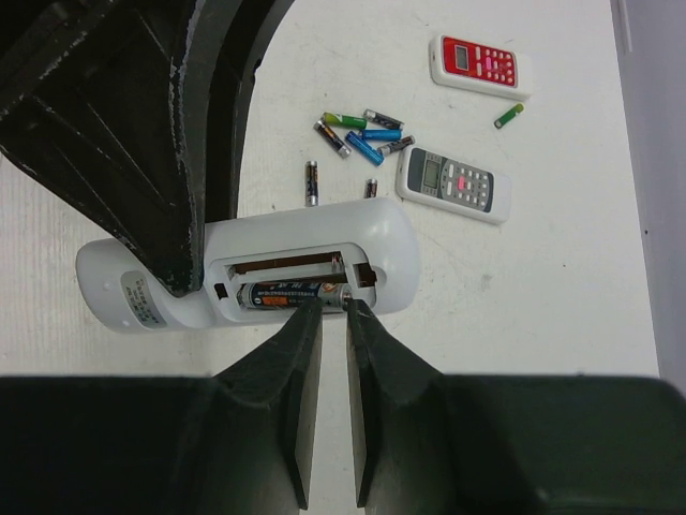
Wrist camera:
The dark battery at <284, 293> and the grey remote at <452, 182>: which of them is farther from the lens? Format: JSON -> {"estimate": "grey remote"}
Next, the distance between the white table at <536, 311> and the grey remote at <452, 182>. Measure in inches. Format: JSON -> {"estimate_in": 6.9}
distance the red-and-white remote at <477, 60> and pixel <615, 321>
Measure in inches. Format: JSON -> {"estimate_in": 13.8}
depth of the remote control at <391, 241>
Measure in inches. Format: JSON -> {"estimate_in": 5.5}
Is the red-and-white remote at <477, 60> more remote from the camera than pixel <161, 320>? Format: JSON -> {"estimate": true}
Which is more close to camera, pixel <169, 116> or the white table at <536, 311>? Format: JSON -> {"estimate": "pixel <169, 116>"}
Given pixel <638, 315> and pixel <376, 184>, return the one closer to the camera. Format: JSON -> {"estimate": "pixel <376, 184>"}
The green battery at <509, 114> — depth (inches)? Format: JSON -> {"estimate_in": 18.8}
